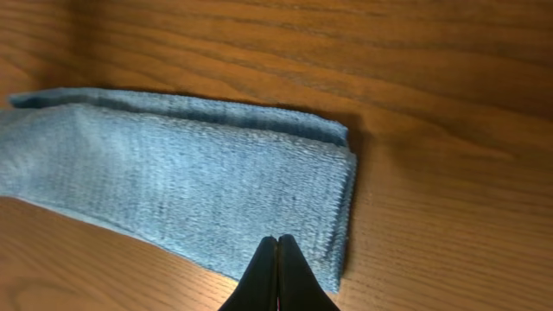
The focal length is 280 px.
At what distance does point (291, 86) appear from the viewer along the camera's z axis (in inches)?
7.01

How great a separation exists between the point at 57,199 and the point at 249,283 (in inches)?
9.47

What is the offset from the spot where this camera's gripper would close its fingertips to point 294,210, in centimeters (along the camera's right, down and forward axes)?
(1.2, -0.3, 6.2)

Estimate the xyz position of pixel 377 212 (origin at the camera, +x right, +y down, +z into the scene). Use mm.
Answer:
(60, 34, 163)

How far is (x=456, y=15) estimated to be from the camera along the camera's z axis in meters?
0.147

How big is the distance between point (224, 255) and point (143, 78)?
14.7 cm

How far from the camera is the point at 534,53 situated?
0.449 feet

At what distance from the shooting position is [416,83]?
154 millimetres

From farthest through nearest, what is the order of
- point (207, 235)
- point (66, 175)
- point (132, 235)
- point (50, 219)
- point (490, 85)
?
point (50, 219), point (66, 175), point (132, 235), point (207, 235), point (490, 85)

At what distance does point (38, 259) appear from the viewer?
0.871ft

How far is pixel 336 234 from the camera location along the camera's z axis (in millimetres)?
155

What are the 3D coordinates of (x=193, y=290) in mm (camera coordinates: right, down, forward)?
(-60, 102, 208)

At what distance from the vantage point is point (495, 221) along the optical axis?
144mm

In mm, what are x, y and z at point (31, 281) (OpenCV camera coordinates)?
(-235, 123, 269)

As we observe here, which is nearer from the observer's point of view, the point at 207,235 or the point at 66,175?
the point at 207,235

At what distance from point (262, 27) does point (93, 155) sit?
6.35 inches

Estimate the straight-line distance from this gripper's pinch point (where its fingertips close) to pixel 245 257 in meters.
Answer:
0.083

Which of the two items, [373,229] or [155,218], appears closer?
[373,229]

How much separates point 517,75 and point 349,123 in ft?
0.278

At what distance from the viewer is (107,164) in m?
0.213

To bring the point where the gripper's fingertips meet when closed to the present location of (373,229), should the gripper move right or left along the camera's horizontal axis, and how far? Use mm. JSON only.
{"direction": "right", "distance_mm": 59}

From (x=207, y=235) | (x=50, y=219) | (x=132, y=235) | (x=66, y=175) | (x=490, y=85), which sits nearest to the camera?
(x=490, y=85)

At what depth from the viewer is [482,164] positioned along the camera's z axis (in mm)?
145

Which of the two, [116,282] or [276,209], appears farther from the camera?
[116,282]

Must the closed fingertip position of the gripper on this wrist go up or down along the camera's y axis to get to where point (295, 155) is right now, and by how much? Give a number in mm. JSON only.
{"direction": "up", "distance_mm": 34}

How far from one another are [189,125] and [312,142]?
3.19 inches

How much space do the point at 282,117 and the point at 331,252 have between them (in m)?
0.085
